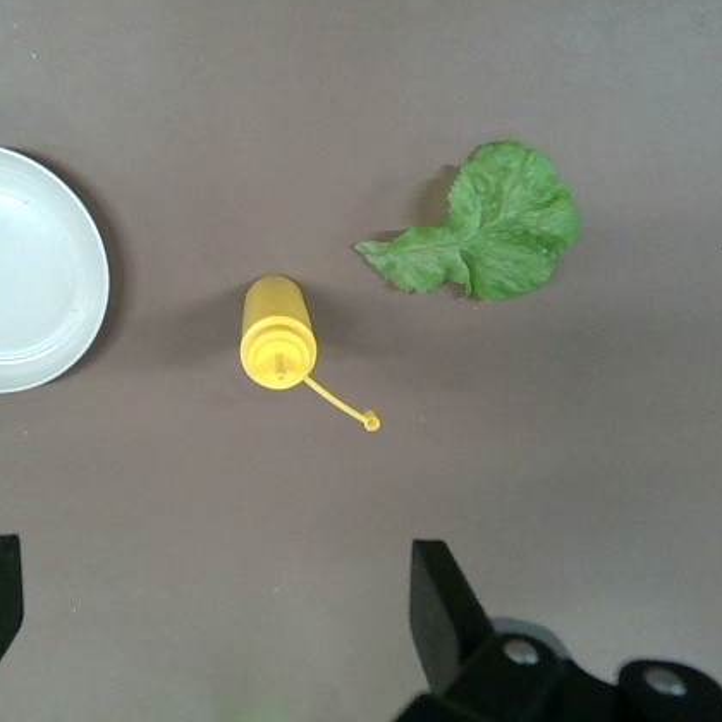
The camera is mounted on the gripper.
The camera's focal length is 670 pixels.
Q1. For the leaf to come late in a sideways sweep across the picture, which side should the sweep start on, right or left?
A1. left

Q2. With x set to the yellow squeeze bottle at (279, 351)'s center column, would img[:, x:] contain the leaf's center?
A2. yes

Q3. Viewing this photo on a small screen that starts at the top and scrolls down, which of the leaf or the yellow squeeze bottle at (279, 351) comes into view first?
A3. the leaf

